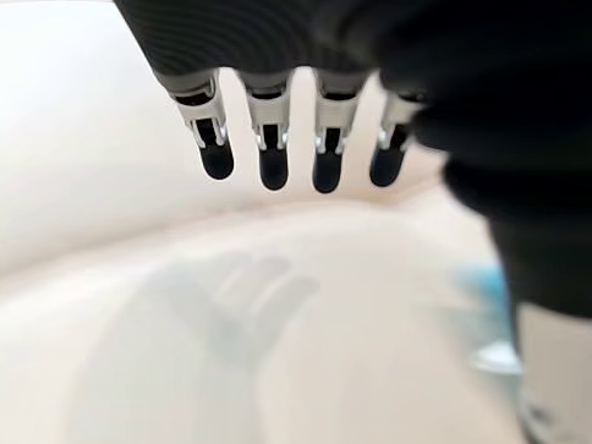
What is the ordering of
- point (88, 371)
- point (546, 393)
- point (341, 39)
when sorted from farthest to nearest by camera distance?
point (88, 371) > point (546, 393) > point (341, 39)

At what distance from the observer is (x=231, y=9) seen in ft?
0.226

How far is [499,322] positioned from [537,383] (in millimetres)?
120

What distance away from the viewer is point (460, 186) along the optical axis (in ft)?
0.206

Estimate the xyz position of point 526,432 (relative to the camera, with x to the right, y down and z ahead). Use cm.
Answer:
(10.2, 9.4, 15.8)

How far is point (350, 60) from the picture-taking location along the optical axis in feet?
0.260

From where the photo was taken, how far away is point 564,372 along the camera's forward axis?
0.270 feet

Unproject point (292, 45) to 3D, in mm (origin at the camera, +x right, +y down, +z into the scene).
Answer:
(0, -34, 76)

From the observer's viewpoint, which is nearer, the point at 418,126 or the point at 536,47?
the point at 536,47

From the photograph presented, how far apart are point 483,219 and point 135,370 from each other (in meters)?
0.135

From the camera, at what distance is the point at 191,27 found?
0.246 feet

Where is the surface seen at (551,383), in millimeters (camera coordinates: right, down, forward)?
(62, 39, 87)

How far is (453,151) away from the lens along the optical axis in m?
0.061

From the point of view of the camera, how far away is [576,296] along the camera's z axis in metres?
0.066

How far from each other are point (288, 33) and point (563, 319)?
0.251 ft

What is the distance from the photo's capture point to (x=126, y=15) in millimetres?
78

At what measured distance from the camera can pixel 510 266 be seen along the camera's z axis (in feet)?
0.221

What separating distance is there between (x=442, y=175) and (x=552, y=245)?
21mm

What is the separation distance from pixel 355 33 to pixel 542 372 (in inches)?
3.34

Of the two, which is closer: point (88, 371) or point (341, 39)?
point (341, 39)

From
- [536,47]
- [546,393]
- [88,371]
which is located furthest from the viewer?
[88,371]

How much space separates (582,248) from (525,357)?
0.039m

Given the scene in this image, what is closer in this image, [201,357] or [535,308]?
[535,308]
